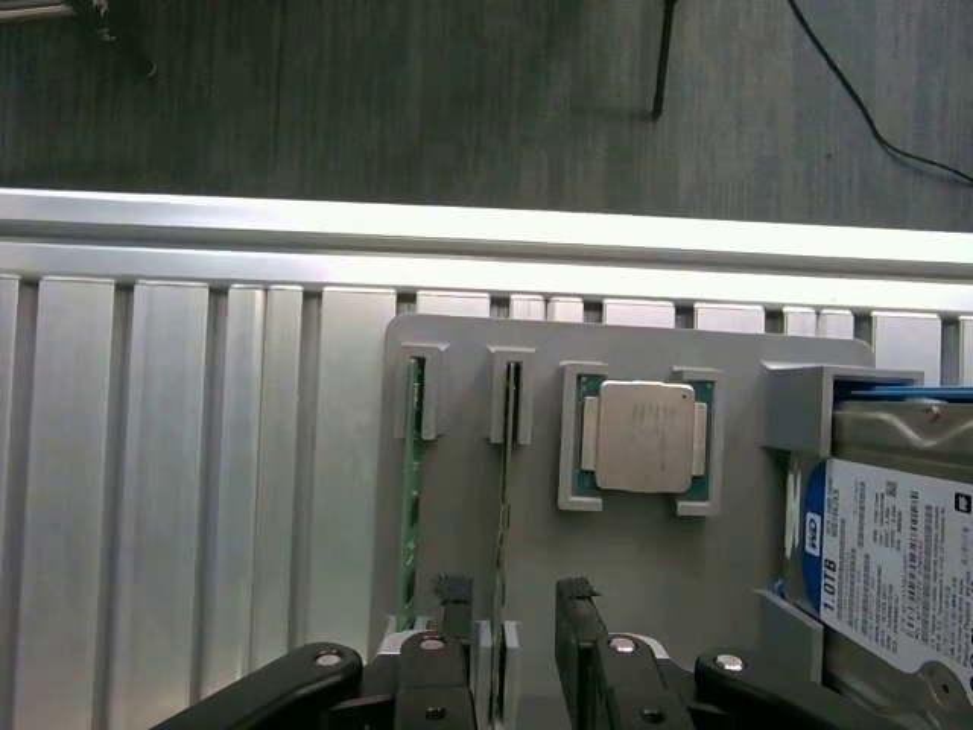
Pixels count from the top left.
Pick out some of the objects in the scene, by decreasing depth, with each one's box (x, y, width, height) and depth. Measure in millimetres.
1. green RAM module: [397, 357, 27, 274]; 223 mm
2. green RAM module: [490, 362, 31, 356]; 218 mm

